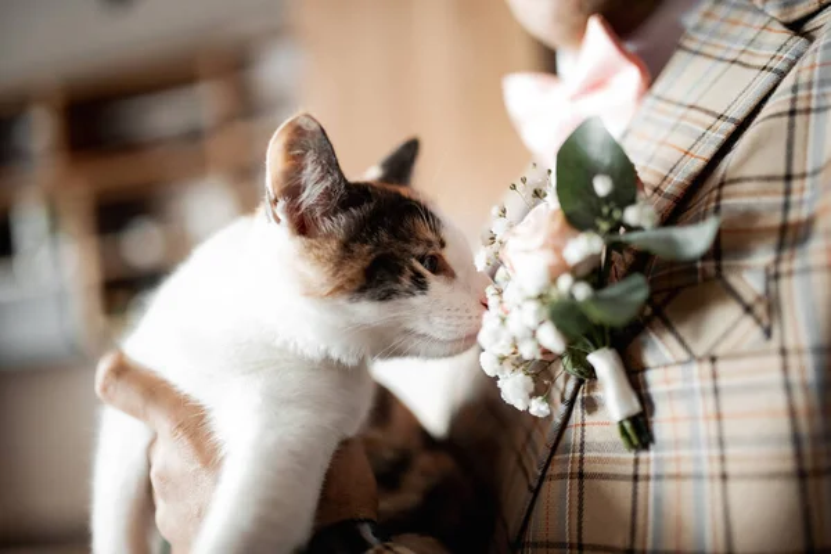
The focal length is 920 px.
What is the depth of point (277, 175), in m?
0.46
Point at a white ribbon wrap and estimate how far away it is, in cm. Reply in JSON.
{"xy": [614, 384], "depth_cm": 39.4}
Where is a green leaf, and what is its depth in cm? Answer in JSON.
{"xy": [585, 168], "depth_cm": 38.4}
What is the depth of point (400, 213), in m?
0.51
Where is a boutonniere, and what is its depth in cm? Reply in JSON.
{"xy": [574, 277], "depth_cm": 38.5}
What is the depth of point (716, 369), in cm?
38.2
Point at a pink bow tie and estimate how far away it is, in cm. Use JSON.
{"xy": [578, 93], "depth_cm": 53.0}
